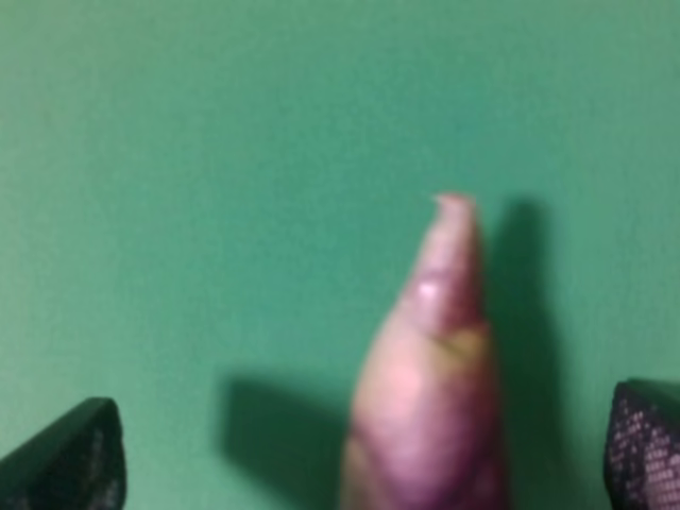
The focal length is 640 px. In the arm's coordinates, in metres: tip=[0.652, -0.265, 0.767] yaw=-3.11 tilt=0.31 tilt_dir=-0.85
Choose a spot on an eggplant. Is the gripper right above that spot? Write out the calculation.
Eggplant: pixel (430, 383)
Going straight down, the gripper lands at: (366, 415)
Gap right in the picture ≈ 0.012 m
Gap up in the picture ≈ 0.013 m
Picture right, in the arm's axes = (cos(yaw), sin(yaw)) = (cos(-3.11), sin(-3.11)) = (-1.000, -0.032)
Picture up, in the arm's axes = (-sin(yaw), cos(yaw)) = (0.032, -1.000)
Move = gap right · picture right + gap up · picture up = 0.012 · (-1.000, -0.032) + 0.013 · (0.032, -1.000) = (-0.012, -0.013) m
Target = tip + move = (0.652, -0.265) + (-0.012, -0.013) = (0.640, -0.278) m
Length of the move = √((-0.012)² + (-0.013)²) = 0.018 m
Lined up (within 0.02 m)? 0.018 < 0.02, so yes
